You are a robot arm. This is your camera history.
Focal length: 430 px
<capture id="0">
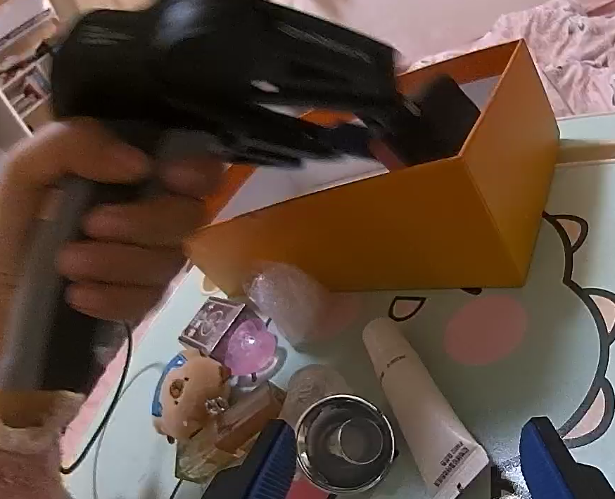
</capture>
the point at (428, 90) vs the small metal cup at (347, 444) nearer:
the small metal cup at (347, 444)
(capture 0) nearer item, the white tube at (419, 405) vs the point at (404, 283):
the white tube at (419, 405)
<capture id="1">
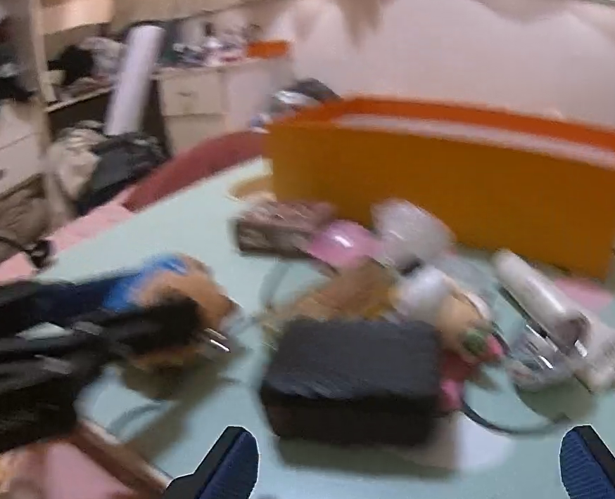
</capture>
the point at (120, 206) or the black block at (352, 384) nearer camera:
the black block at (352, 384)
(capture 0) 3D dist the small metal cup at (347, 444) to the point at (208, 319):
0.164 meters
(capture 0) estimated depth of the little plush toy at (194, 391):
0.215 meters
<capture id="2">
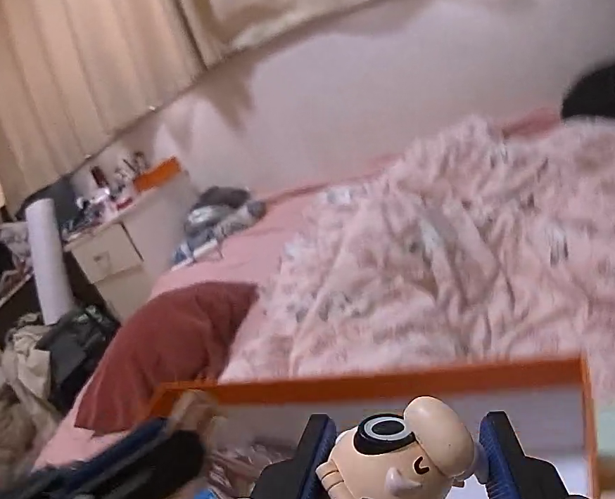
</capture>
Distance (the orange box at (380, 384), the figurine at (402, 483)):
0.095 meters
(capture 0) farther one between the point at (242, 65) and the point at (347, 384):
the point at (347, 384)
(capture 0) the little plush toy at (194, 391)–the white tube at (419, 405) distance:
0.130 meters
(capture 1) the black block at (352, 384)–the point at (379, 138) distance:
0.175 meters
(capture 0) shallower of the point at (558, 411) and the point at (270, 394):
the point at (558, 411)
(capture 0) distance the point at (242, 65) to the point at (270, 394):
0.142 meters
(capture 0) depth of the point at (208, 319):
0.278 meters
